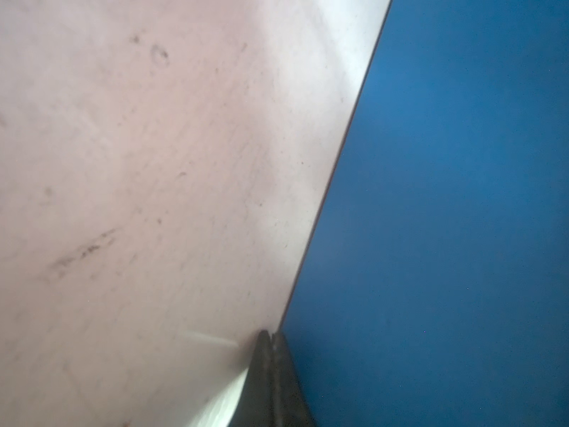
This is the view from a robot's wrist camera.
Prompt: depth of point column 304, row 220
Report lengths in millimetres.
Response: 104

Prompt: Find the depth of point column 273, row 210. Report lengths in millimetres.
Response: 88

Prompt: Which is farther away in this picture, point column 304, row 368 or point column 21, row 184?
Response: point column 304, row 368

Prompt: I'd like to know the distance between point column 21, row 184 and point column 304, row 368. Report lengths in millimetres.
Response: 94

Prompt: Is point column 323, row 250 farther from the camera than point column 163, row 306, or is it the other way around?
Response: point column 323, row 250

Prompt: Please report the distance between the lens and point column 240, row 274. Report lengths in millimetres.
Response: 81

